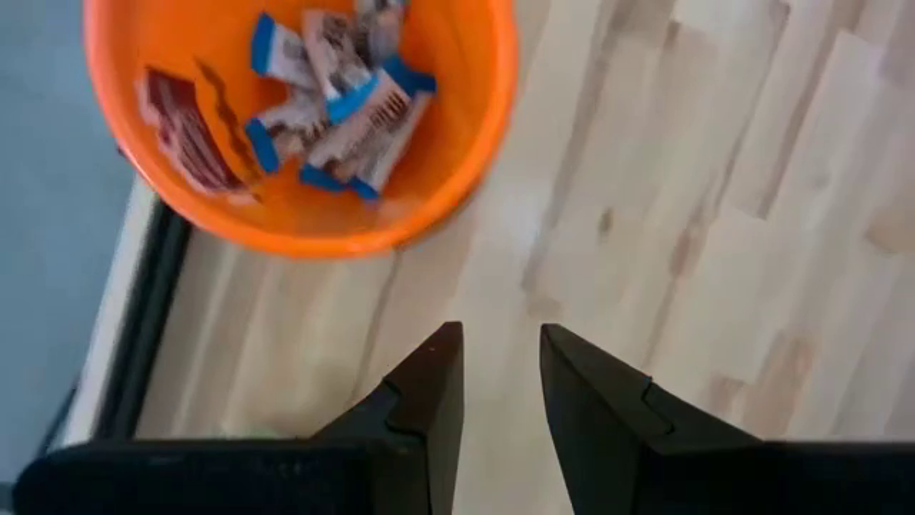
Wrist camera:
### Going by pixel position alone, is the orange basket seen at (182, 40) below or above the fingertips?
Above

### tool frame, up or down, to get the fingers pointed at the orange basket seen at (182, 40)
Up

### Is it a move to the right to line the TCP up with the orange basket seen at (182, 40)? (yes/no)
No

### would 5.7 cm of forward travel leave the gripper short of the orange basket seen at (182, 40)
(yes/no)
Yes

